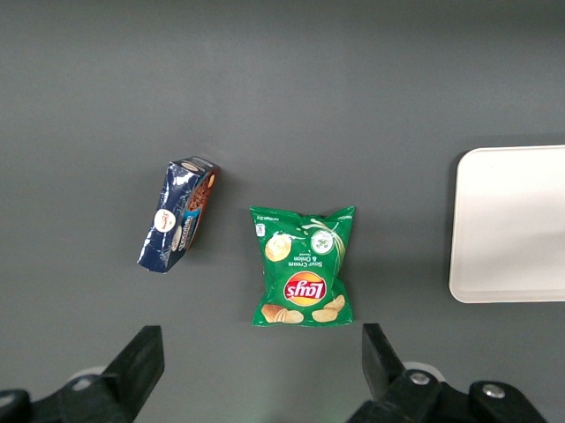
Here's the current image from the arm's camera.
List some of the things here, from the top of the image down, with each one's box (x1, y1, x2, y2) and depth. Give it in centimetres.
1. white tray: [449, 145, 565, 302], 56.5 cm
2. dark blue snack box: [138, 157, 220, 273], 45.0 cm
3. green chip bag: [250, 206, 355, 326], 51.3 cm

